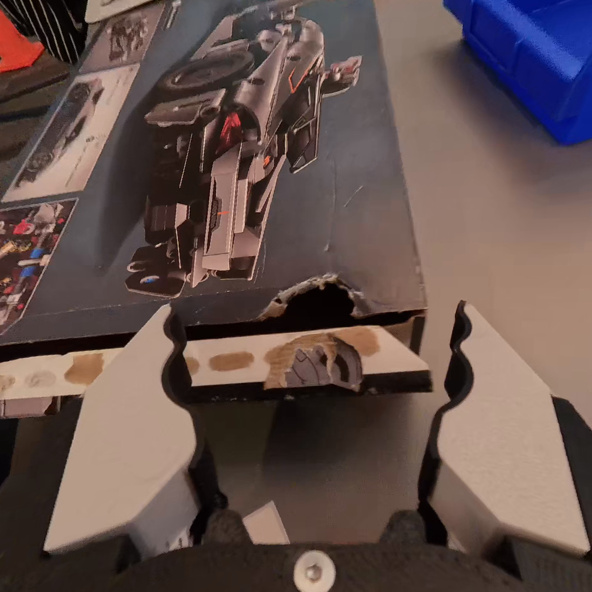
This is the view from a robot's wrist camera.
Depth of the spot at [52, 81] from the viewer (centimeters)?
approximately 253.5 cm
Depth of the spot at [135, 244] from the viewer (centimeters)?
approximately 19.2 cm
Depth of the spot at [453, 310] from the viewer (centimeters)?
approximately 19.9 cm
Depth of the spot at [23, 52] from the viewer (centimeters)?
approximately 276.7 cm
